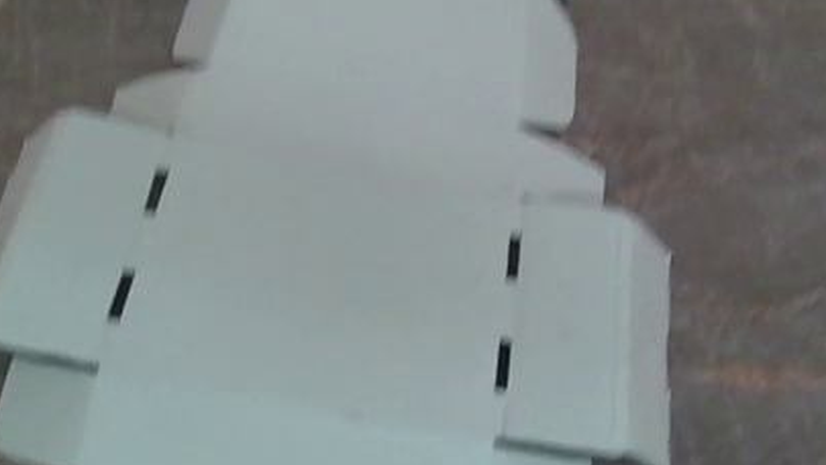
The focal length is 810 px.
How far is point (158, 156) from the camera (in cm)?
32.7
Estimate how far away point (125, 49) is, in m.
0.389
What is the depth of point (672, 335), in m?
0.345
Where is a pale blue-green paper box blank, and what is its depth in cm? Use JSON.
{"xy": [339, 276], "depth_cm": 31.1}
